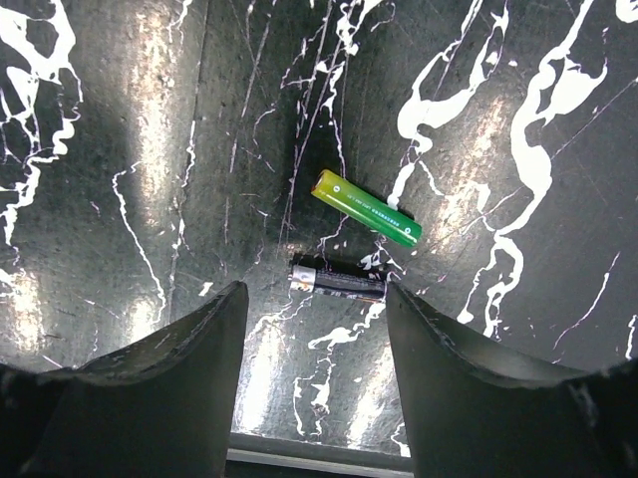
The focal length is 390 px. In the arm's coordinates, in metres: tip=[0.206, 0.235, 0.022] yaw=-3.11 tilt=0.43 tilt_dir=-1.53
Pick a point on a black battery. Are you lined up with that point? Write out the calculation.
Black battery: at (339, 281)
Where the gripper would land: (318, 286)
Offset right in the image ≈ 0.009 m
Offset up in the image ≈ -0.001 m
Image right, in the arm's axes = (cos(yaw), sin(yaw)) = (cos(-3.11), sin(-3.11)) = (-1.000, -0.032)
Image up, in the arm's axes = (-sin(yaw), cos(yaw)) = (0.032, -1.000)
Move = offset right × image right + offset up × image up = 0.009 × (-1.000, -0.032) + (-0.001) × (0.032, -1.000) = (-0.009, 0.001) m
New position = tip + move = (0.206, 0.235) + (-0.009, 0.001) = (0.197, 0.236) m
Distance to move = √((-0.009)² + 0.001²) = 0.009 m
Lined up (within 0.02 m)? 0.009 < 0.02, so yes
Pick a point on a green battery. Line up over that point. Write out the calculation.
Green battery: at (366, 206)
Where the gripper would land: (318, 286)
Offset right in the image ≈ 0.018 m
Offset up in the image ≈ 0.033 m
Image right, in the arm's axes = (cos(yaw), sin(yaw)) = (cos(-3.11), sin(-3.11)) = (-1.000, -0.032)
Image up, in the arm's axes = (-sin(yaw), cos(yaw)) = (0.032, -1.000)
Move = offset right × image right + offset up × image up = 0.018 × (-1.000, -0.032) + 0.033 × (0.032, -1.000) = (-0.017, -0.034) m
New position = tip + move = (0.206, 0.235) + (-0.017, -0.034) = (0.189, 0.201) m
Distance to move = √((-0.017)² + (-0.034)²) = 0.038 m
Lined up before the move (within 0.02 m)? 0.038 ≥ 0.02, so no
